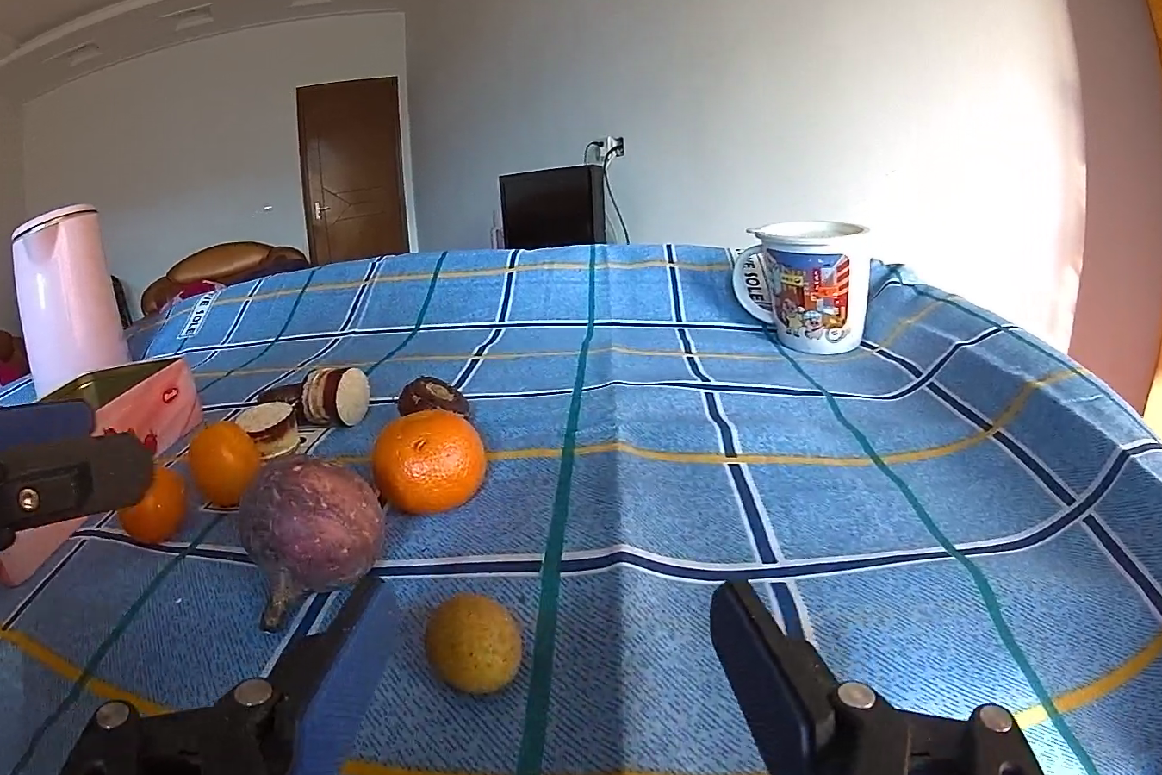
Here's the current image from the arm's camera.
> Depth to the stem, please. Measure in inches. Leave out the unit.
5.8
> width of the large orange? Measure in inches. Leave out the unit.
1.8
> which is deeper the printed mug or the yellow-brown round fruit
printed mug
